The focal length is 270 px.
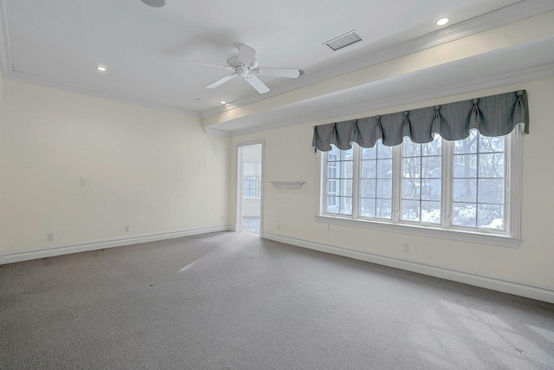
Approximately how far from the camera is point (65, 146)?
14.3 feet

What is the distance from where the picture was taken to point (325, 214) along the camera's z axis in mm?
4914

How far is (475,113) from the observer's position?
323 cm

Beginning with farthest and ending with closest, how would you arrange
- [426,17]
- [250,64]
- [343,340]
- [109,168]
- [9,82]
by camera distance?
[109,168]
[9,82]
[250,64]
[426,17]
[343,340]

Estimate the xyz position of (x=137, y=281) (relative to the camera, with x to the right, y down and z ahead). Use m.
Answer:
(-1.72, 1.18, 3.29)

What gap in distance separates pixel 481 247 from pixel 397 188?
124 cm

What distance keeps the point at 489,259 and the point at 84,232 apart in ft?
19.7

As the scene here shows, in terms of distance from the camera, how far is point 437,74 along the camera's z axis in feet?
9.96

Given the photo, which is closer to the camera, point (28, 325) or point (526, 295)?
point (28, 325)

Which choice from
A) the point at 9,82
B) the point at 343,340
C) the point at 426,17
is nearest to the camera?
the point at 343,340

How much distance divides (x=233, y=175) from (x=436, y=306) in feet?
16.6

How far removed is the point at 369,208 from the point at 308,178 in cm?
128

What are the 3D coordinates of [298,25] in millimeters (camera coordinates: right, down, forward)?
(216, -1621, 2721)

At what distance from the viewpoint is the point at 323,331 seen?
2.23 metres

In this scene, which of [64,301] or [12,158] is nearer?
[64,301]

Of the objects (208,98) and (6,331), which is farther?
(208,98)

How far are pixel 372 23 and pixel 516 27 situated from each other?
1230mm

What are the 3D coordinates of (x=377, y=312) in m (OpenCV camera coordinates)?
(0.97, 1.22, 2.57)

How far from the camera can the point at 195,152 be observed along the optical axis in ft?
19.9

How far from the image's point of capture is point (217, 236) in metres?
6.00

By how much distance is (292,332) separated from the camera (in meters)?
2.21

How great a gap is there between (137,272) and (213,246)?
1608mm

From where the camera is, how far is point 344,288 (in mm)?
3148
